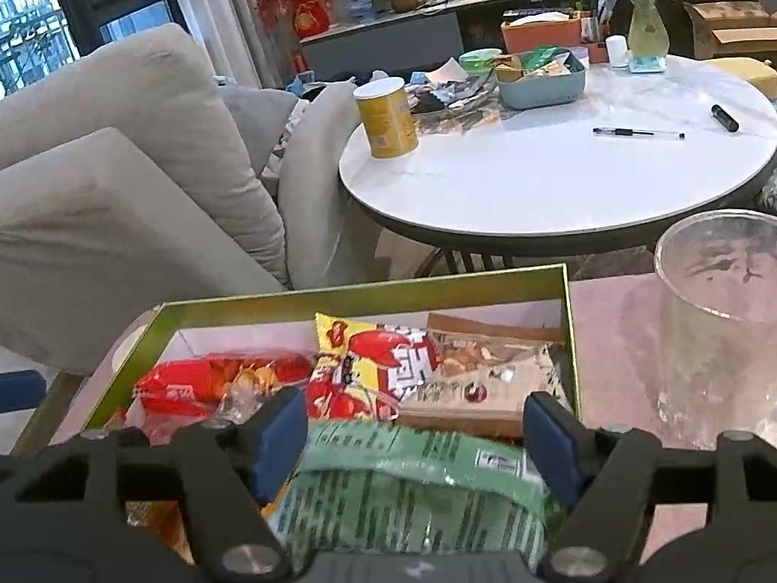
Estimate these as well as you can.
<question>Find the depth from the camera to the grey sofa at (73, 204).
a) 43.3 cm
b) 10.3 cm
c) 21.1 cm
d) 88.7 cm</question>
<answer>a) 43.3 cm</answer>
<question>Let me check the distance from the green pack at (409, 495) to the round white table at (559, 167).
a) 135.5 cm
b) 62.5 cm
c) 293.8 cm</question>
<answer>b) 62.5 cm</answer>
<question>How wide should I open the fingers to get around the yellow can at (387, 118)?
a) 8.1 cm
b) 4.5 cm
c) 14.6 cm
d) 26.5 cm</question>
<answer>a) 8.1 cm</answer>
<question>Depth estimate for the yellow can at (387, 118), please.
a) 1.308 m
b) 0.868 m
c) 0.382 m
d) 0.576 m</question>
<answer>b) 0.868 m</answer>
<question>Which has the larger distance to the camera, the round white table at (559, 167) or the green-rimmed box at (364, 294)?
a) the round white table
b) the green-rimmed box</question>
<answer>a) the round white table</answer>
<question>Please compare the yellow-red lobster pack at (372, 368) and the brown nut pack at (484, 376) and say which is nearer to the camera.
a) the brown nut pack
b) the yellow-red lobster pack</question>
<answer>a) the brown nut pack</answer>
